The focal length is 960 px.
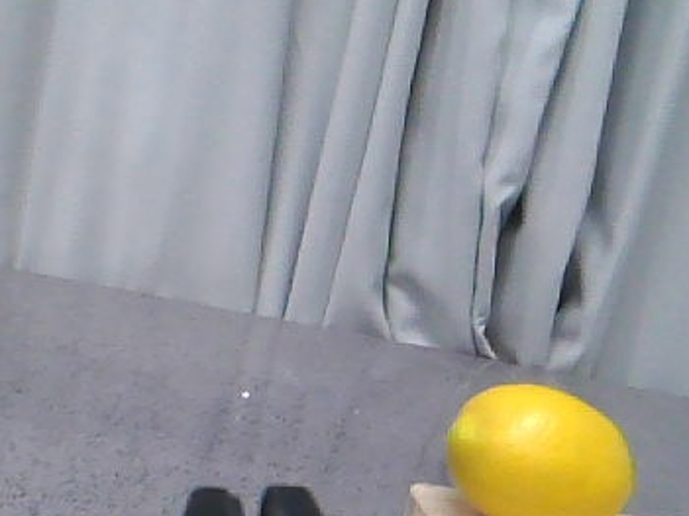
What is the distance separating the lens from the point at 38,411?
49.0 centimetres

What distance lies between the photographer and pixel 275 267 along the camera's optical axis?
2.613 feet

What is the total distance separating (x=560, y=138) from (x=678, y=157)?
11.2cm

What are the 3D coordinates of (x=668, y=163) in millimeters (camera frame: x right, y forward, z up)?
(260, 819, 76)

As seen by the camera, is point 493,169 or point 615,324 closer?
point 493,169

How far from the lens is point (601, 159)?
82.0cm

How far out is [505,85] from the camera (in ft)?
2.510

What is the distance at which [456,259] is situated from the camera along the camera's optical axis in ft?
2.611

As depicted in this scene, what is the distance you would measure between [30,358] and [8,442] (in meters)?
0.123

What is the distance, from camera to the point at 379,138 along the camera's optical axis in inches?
29.96

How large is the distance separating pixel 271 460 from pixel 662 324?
485 millimetres

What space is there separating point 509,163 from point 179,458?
15.81 inches

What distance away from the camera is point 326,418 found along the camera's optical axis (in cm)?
58.5

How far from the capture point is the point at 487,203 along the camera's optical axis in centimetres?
77.6

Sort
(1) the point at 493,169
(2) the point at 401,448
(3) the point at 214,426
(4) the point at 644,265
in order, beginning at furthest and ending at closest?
(4) the point at 644,265, (1) the point at 493,169, (2) the point at 401,448, (3) the point at 214,426

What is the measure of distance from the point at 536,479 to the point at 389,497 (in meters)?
0.106

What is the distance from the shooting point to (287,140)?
786mm

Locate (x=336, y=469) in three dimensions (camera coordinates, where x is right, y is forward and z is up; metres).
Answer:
(-0.004, 0.510, -0.112)

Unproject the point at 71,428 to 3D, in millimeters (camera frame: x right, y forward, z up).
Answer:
(-138, 479, -87)

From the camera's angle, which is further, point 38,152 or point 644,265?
point 644,265

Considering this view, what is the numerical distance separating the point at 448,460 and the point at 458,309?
0.383 metres

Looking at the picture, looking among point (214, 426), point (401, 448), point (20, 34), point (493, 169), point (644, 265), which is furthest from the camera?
point (644, 265)

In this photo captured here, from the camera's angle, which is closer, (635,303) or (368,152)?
(368,152)
